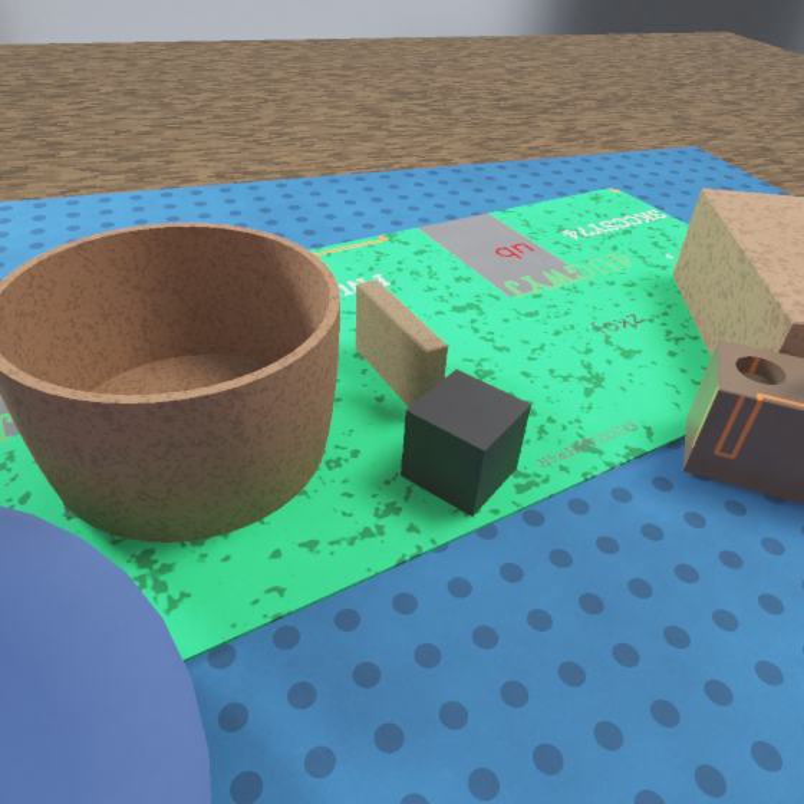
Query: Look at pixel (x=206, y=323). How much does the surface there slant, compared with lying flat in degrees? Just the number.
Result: 83
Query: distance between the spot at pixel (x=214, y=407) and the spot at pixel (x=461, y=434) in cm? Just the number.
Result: 8.6
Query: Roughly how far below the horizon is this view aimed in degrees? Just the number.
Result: 39
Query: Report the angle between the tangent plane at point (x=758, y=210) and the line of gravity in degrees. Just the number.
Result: 90
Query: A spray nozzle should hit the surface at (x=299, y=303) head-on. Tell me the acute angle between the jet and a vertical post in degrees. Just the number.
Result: 87
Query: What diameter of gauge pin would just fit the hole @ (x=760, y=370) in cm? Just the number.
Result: 1.9
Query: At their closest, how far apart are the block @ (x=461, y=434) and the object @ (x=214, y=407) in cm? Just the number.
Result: 2.8
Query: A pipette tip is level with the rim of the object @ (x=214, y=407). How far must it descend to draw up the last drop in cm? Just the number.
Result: 6.0
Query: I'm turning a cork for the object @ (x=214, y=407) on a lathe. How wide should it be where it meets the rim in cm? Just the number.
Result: 11.1
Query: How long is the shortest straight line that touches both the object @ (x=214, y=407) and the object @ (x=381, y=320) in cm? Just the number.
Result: 3.0
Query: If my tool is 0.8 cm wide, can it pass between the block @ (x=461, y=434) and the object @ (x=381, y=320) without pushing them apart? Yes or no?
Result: yes
